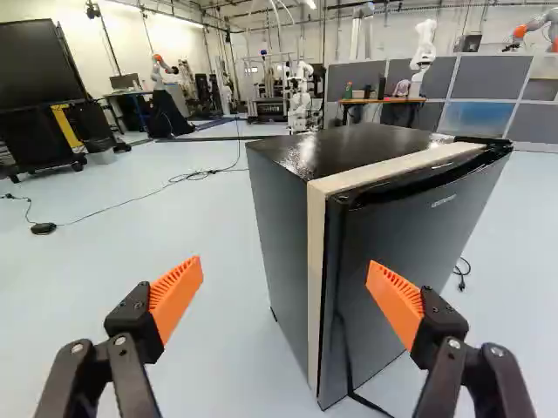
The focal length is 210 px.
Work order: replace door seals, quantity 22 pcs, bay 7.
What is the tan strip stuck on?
The tan strip is stuck on the black mini fridge.
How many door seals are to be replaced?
22 pcs
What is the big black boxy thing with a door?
A mini fridge.
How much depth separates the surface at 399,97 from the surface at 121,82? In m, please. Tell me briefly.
Around 2.06 m, I think.
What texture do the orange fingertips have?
The orange fingertips have rows of ridges along them.
